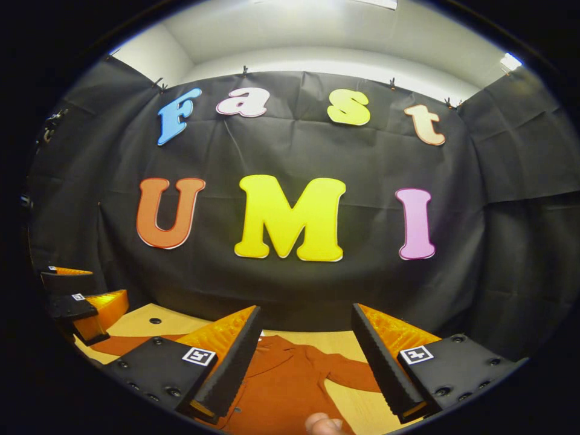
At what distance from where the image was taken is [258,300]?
2.100ft

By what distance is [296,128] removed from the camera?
70.0 cm

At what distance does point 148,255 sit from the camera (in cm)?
63.0

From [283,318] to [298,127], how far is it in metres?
0.852

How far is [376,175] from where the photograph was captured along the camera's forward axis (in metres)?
0.683

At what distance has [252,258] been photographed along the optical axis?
658 mm

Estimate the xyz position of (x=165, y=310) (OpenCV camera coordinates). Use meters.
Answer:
(-0.575, 0.460, 0.644)

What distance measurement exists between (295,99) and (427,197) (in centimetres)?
75.3

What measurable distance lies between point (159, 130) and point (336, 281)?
3.577ft

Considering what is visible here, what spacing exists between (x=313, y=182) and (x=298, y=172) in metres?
0.068

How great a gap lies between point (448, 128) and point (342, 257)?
0.985 meters

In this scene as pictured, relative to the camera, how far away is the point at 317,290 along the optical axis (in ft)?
2.104

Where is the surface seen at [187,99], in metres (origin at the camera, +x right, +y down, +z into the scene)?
(-0.547, -0.685, 0.720)

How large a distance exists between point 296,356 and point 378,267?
1.511ft

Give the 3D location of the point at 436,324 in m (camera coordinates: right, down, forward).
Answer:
(0.688, 0.583, 0.592)

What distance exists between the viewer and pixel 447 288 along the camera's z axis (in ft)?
1.991

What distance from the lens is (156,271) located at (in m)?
0.626

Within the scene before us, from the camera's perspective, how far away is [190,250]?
2.113ft
